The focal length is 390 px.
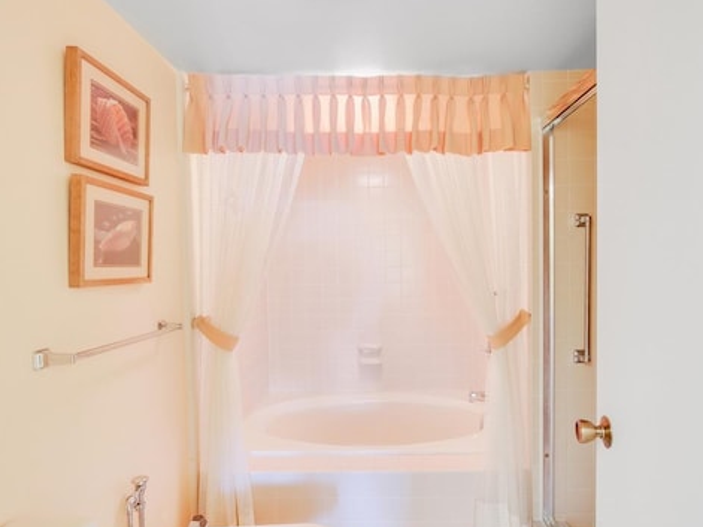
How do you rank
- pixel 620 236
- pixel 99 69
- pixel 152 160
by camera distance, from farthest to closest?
1. pixel 152 160
2. pixel 99 69
3. pixel 620 236

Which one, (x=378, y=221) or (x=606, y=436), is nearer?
(x=606, y=436)

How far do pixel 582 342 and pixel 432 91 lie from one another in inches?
53.1

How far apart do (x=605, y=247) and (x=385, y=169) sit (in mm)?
2103

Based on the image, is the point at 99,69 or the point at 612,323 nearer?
the point at 612,323

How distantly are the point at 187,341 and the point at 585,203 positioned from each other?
1944 mm

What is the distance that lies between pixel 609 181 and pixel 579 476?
1.58 m

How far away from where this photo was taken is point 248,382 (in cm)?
252

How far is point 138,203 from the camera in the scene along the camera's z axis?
146 centimetres

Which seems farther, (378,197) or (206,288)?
(378,197)

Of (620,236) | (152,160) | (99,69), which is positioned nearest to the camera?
(620,236)

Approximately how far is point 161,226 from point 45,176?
1.91 ft

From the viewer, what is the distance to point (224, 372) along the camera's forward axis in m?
1.79

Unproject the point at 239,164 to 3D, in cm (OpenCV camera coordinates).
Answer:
(-49, -44, 181)

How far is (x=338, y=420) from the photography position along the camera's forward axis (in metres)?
2.65

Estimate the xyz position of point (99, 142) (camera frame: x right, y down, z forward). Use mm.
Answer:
(-775, -376, 1287)

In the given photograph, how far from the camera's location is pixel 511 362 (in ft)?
5.49

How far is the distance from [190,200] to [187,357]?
0.72 meters

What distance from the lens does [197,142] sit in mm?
1812

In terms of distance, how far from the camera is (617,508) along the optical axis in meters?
0.75

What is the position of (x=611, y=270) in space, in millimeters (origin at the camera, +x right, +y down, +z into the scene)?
(554, 16, 767)

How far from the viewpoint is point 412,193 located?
275cm

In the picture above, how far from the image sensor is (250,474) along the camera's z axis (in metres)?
1.82
